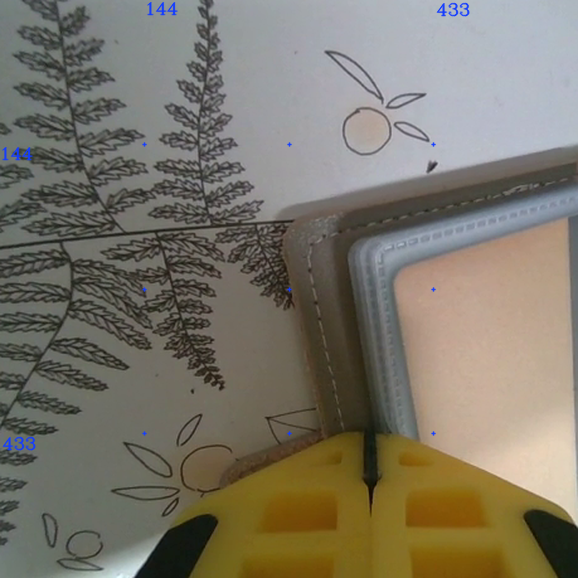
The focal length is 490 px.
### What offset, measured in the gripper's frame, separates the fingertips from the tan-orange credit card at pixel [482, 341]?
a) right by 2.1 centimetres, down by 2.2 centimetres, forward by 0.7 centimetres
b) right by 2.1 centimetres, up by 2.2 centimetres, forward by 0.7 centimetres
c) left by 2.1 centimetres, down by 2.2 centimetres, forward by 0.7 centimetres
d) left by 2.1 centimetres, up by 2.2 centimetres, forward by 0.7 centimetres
b

